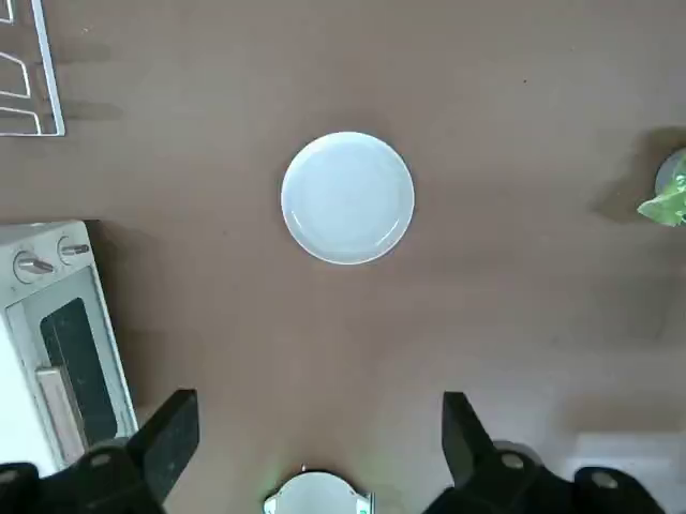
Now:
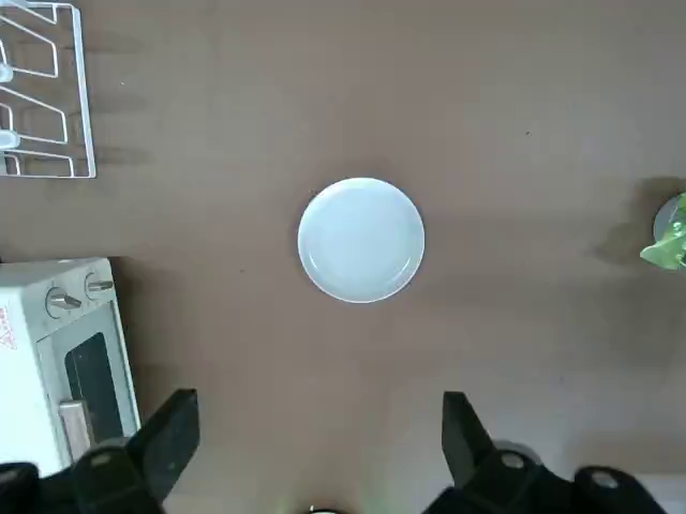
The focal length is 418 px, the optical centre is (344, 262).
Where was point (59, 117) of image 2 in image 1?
[19, 68]
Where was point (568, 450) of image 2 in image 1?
[559, 410]
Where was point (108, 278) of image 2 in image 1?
[84, 242]
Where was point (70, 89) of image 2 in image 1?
[29, 36]
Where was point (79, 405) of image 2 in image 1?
[57, 371]
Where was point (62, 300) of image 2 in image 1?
[31, 264]
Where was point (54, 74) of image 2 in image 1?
[8, 19]
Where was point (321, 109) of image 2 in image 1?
[303, 57]
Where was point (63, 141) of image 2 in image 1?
[26, 95]
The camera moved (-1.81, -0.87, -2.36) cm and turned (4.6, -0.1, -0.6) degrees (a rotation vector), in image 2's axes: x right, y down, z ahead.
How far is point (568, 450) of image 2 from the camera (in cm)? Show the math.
Same point in image 1: (559, 410)
Lens distortion: small
Corrected for the turn = (559, 410) rotated by (-4.6, 0.1, 0.6) degrees = (565, 451)
Parallax in x = 565 - 568 = -3 px, too small to triangulate
Depth ≈ 69.8 cm
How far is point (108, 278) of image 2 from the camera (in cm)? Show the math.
Same point in image 1: (84, 242)
Lens distortion: small
Corrected for the turn = (84, 242) rotated by (-4.6, 0.1, 0.6) degrees = (85, 273)
Parallax in x = 85 - 108 = -23 px
Pixels from centre = 85 - 344 = -259 px
Depth = (focal length × move right - pixels from centre × move ahead) / parallax = (418 × (-1.81) - (-259) × (-2.36)) / (-23) = (-756.58 - 611.24) / (-23) = -1367.82 / (-23) = 59.5 cm
